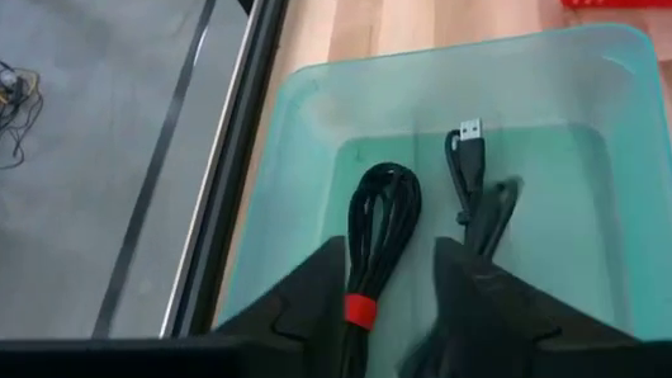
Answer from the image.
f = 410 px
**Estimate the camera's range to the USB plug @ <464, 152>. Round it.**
Its depth is about 10 in.

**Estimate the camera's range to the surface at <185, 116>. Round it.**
Its depth is about 80 in.

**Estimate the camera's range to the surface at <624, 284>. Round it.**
Its depth is about 8 in.

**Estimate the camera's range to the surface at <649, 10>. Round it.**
Its depth is about 10 in.

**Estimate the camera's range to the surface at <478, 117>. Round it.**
Its depth is about 10 in.

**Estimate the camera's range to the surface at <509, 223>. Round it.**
Its depth is about 9 in.

